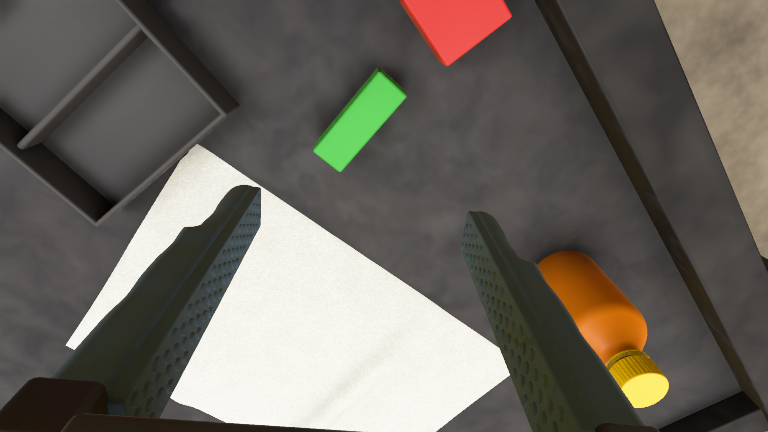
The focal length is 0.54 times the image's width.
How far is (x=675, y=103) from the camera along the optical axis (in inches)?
11.36

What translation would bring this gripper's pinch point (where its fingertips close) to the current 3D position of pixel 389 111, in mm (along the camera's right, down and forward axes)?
(12, -73, 124)

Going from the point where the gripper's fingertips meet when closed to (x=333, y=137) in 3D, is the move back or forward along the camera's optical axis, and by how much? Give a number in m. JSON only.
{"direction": "forward", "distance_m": 0.131}

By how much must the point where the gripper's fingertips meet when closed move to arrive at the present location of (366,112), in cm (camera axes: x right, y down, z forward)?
(-0.4, -7.3, 12.4)

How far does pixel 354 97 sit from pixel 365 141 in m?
0.03

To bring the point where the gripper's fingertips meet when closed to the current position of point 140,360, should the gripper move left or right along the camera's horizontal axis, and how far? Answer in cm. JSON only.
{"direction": "left", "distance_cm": 3.8}

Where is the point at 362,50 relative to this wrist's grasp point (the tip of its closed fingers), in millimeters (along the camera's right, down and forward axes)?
(-8, -119, 133)

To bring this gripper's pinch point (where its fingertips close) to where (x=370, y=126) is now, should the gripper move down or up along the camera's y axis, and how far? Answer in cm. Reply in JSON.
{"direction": "up", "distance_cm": 6.4}

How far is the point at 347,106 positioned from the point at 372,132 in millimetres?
26

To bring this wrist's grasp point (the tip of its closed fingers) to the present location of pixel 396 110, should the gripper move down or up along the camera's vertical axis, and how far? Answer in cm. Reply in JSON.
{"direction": "up", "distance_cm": 8.1}

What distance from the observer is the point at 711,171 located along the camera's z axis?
0.31m

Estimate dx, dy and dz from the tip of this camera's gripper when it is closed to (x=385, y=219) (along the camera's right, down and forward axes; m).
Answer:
(0.009, 0.002, 0.191)

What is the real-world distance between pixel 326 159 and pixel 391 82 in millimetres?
71

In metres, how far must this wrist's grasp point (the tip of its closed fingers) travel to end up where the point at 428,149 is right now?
0.18

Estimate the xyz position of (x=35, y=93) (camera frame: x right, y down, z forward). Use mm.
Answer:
(-249, -88, 301)

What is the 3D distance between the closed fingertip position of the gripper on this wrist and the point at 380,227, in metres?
0.20

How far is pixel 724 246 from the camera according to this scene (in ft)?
1.11

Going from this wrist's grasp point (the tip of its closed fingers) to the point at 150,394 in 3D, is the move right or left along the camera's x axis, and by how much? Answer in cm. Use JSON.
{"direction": "left", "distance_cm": 3.6}

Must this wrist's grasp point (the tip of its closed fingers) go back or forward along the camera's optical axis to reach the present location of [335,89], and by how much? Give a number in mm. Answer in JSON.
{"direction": "forward", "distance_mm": 144}

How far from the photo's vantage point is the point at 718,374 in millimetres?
451
